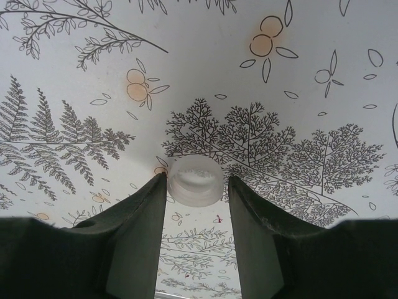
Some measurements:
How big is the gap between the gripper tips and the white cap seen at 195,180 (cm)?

Around 0.2 cm to the white cap seen at 195,180.

